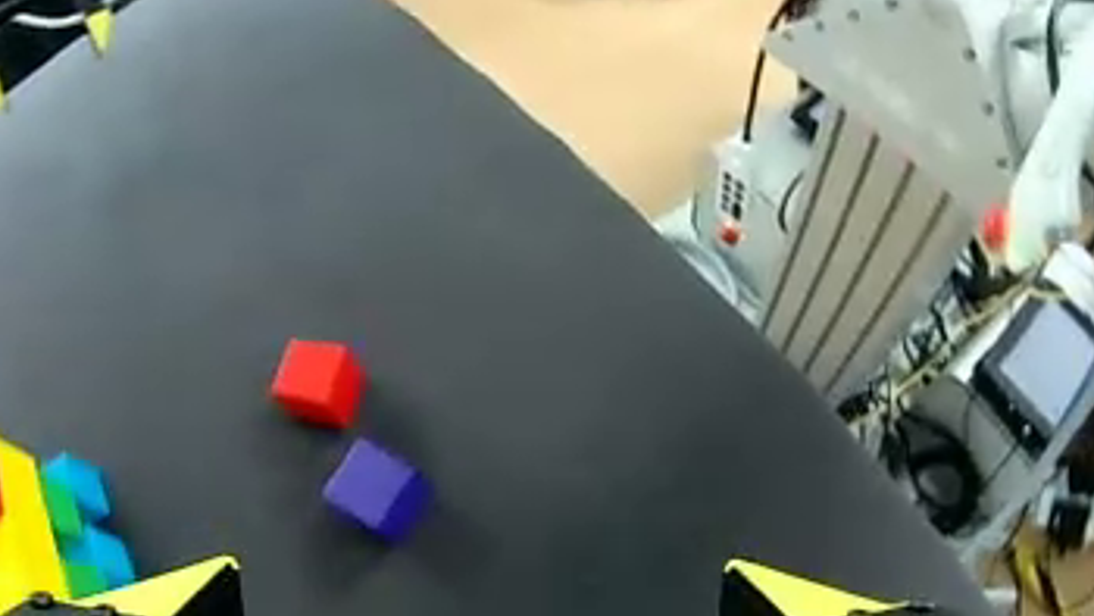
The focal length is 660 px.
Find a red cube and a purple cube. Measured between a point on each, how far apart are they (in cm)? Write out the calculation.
Red cube: at (317, 386), depth ≈ 29.6 cm
Purple cube: at (379, 489), depth ≈ 26.5 cm
Difference in the image plane ≈ 5.2 cm
Depth difference = 29.6 - 26.5 = 3.1 cm
Distance = √(difference in the image plane² + depth difference²) = √(5.2² + 3.1²) = 6.1 cm
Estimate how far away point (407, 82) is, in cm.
44.4
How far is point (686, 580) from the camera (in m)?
0.25
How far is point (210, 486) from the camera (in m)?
0.31
